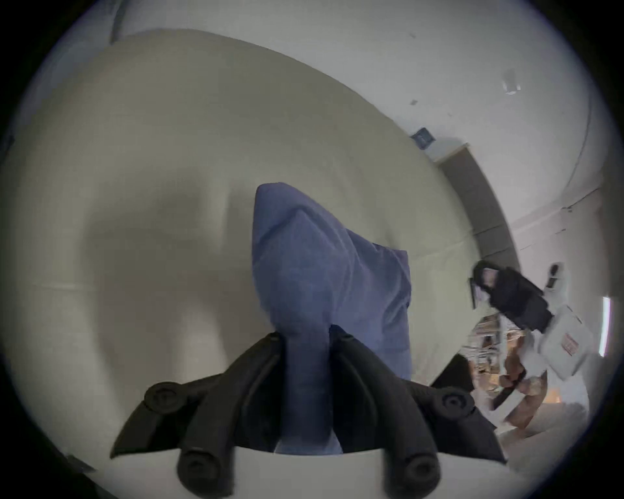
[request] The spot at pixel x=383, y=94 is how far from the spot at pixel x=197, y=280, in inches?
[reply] around 45.8in
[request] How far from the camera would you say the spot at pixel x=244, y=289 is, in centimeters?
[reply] around 17.1cm
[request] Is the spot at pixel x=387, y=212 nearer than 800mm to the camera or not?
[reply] yes
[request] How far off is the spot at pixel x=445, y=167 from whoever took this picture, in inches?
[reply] around 43.5in
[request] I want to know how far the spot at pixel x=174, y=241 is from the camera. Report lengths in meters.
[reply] around 0.145m
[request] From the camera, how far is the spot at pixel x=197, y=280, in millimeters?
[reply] around 149mm
